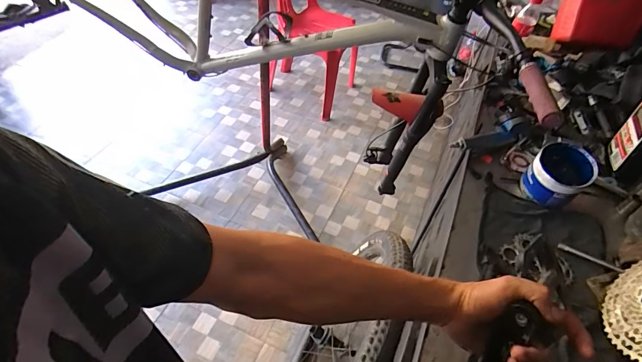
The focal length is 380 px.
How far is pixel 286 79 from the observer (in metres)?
2.262

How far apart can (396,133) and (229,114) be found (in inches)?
45.18

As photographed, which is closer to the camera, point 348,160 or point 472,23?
point 472,23

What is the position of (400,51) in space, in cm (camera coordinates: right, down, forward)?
(53.1, -85.8, 249.7)

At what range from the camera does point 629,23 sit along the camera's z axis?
3.163 ft

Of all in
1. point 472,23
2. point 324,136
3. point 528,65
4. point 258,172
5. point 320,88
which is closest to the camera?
point 528,65

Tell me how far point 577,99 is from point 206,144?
1.566m

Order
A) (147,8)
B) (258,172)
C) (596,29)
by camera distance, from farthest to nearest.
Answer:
(258,172)
(147,8)
(596,29)

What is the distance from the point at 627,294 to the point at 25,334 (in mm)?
743

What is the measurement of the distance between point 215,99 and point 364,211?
1055 mm

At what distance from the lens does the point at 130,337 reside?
0.251 m

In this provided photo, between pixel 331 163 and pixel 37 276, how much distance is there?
171.8cm

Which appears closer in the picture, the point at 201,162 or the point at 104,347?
the point at 104,347

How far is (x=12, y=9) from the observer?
3.936ft

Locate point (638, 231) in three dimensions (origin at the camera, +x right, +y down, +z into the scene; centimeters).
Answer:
(57.6, 9.1, 68.2)

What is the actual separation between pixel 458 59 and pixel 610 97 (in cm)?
155.2

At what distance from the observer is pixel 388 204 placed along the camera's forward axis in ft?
5.811

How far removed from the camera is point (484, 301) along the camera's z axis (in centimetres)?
40.4

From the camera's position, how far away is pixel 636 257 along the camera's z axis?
629 mm

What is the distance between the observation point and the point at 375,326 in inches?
30.24

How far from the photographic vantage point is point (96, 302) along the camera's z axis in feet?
0.750

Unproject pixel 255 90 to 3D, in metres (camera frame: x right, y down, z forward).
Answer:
(-0.380, -0.527, 2.199)

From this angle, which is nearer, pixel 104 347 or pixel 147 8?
pixel 104 347
